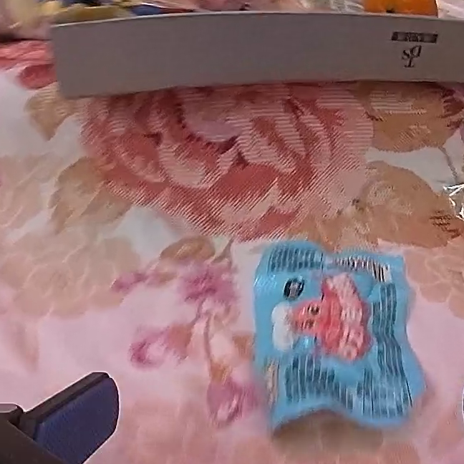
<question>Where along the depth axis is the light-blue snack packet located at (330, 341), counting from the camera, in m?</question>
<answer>0.190 meters</answer>
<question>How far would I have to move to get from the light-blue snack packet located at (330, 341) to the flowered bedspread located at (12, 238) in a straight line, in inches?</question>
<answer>6.2 inches</answer>
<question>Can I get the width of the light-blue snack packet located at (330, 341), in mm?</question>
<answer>59 millimeters</answer>
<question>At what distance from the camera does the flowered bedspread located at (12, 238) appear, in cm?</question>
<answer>23.2 centimeters</answer>
